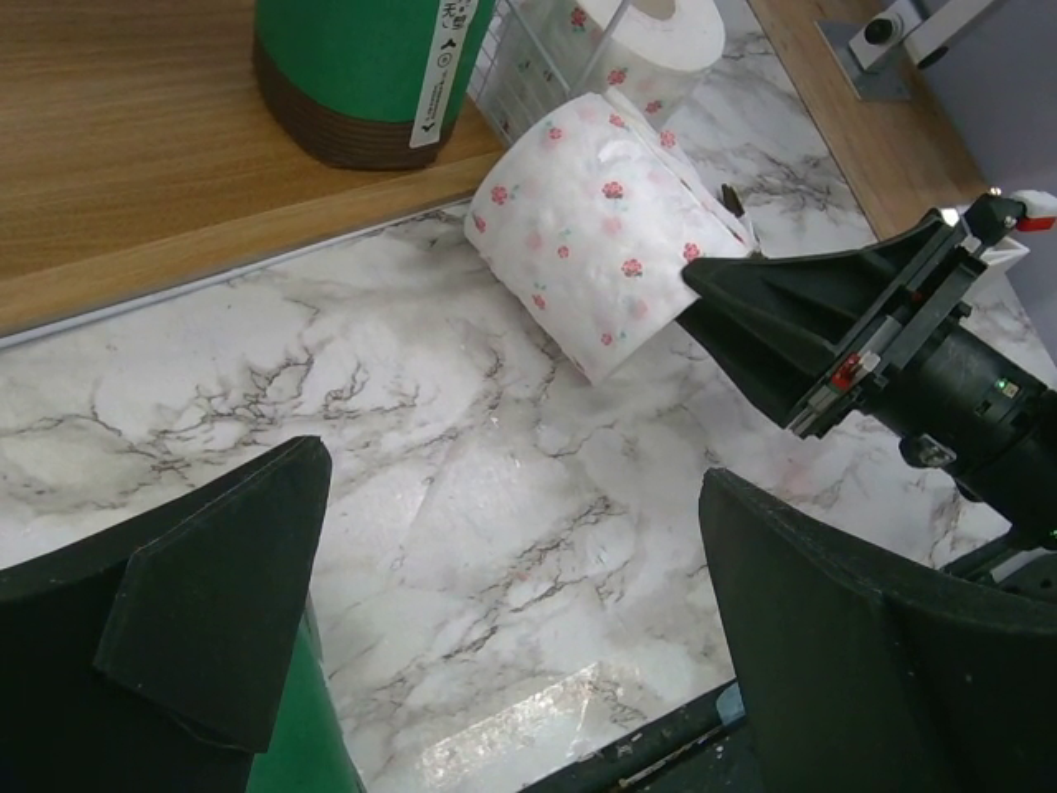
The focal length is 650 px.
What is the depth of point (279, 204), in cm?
33.3
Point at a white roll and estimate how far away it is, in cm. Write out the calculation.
Pixel: (592, 215)
Endpoints: (523, 135), (678, 314)
Size in the image = sqrt((678 - 523)^2 + (314 - 135)^2) = 237 px
Physical size ≈ 11.4 cm
Depth = focal length * physical size / size in the image = 650 * 11.4 / 237 = 31.3 cm
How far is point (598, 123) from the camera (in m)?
0.316
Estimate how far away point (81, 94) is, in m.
0.308
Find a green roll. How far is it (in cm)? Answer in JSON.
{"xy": [365, 78], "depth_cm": 30.5}
